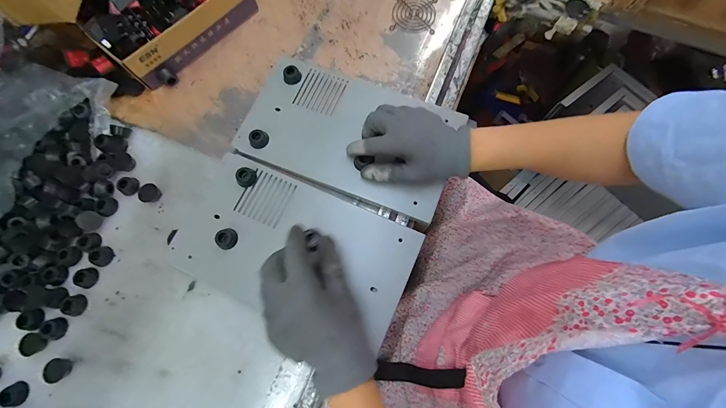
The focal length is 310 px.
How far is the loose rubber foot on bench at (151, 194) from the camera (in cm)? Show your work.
Edges: (138, 193), (162, 193)
Physical size ≈ 3.1 cm
Size in the image = 162 - 138 = 24 px
Distance from the camera = focal length × physical size / size in the image = 310 × 3.1 / 24 = 40.0 cm
